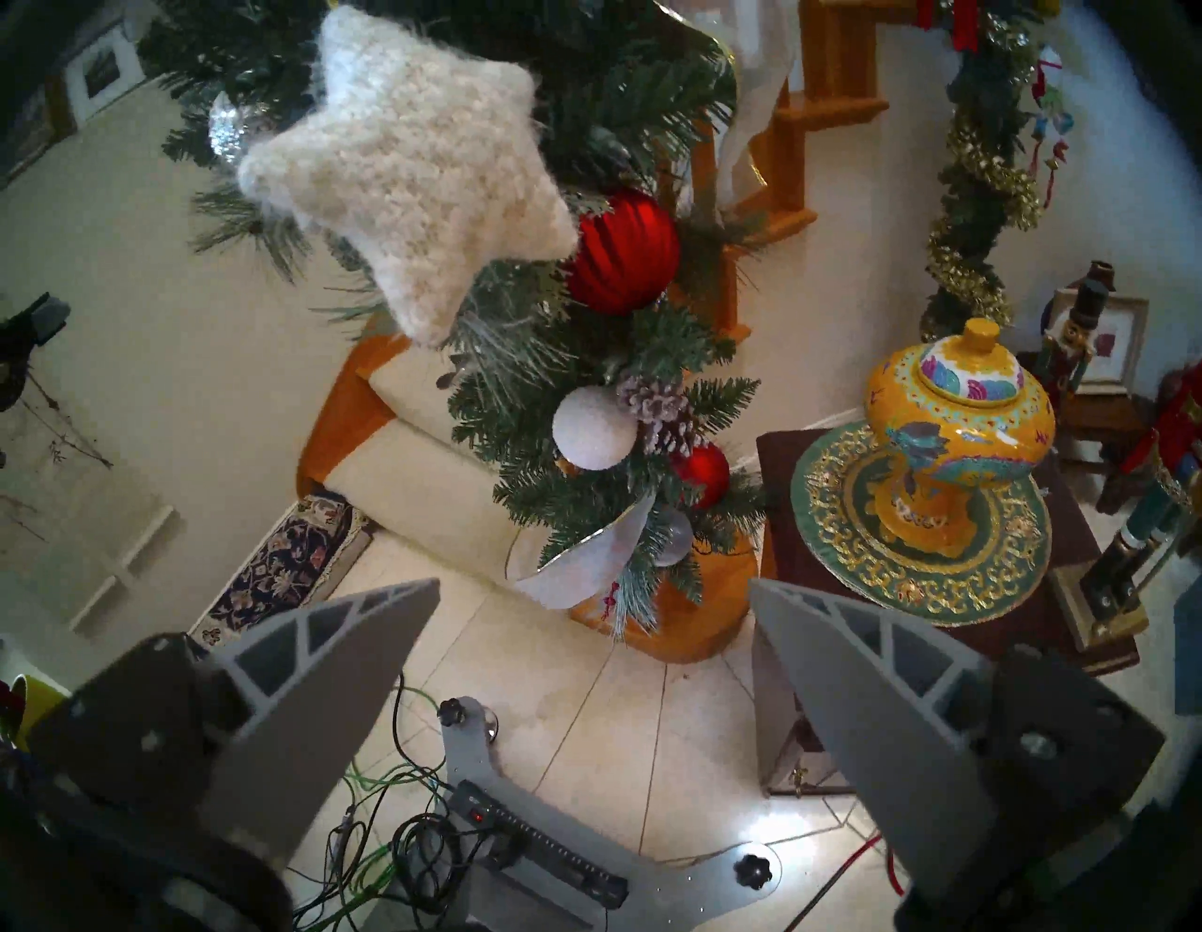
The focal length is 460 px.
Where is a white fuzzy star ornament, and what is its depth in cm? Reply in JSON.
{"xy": [419, 163], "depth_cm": 12.9}
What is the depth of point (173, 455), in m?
1.165
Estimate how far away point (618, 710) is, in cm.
100.6
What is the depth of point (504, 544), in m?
1.297
